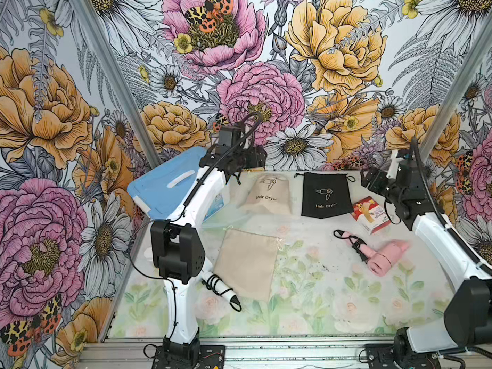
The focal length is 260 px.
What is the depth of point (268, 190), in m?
1.086
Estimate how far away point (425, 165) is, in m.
1.190
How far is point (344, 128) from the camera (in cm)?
110.9
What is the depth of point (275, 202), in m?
1.065
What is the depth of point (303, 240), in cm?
102.2
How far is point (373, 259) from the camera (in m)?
0.926
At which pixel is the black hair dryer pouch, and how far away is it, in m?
(326, 194), 1.156 m
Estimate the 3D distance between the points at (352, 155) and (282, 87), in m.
0.459
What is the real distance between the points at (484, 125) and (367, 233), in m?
0.521
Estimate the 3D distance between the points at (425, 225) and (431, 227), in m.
0.016
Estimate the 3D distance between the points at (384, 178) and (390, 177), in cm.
1.6
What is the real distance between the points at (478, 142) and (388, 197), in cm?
43.5
